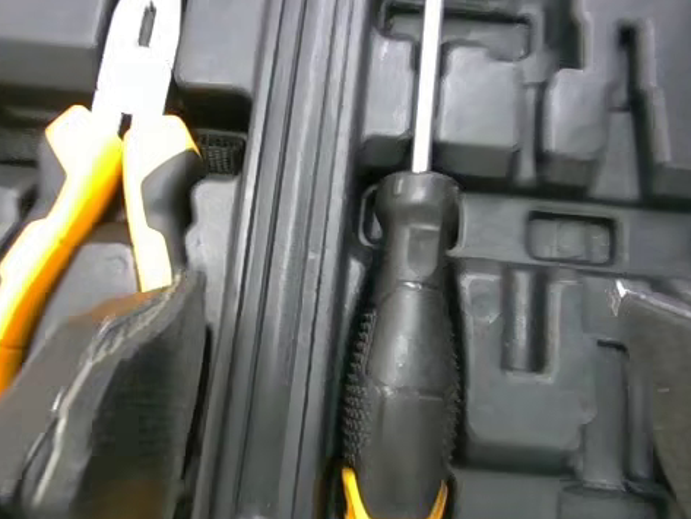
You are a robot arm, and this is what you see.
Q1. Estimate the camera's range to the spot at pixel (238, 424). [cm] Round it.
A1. Approximately 12 centimetres.

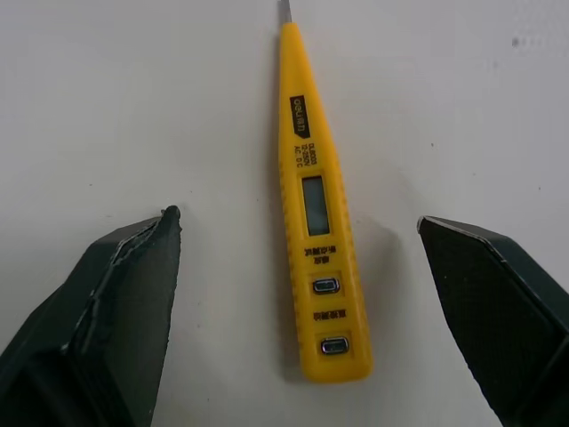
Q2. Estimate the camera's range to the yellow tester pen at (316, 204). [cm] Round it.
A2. Approximately 10 centimetres.

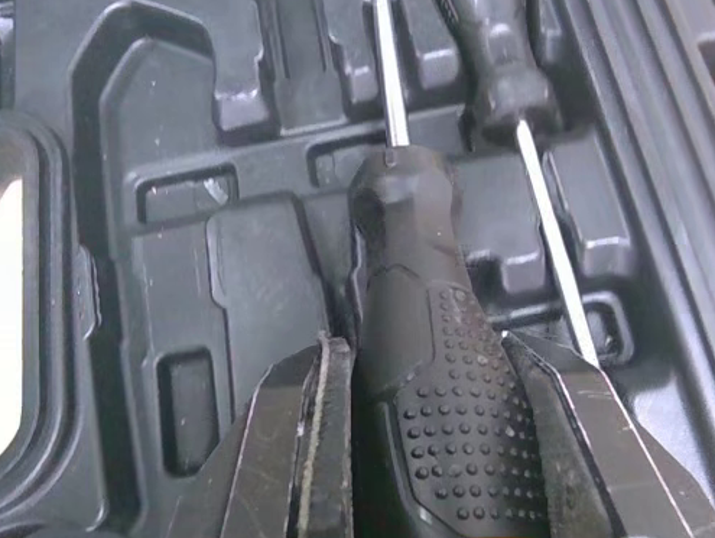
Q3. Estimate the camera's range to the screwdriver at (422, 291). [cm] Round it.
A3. Approximately 9 centimetres.

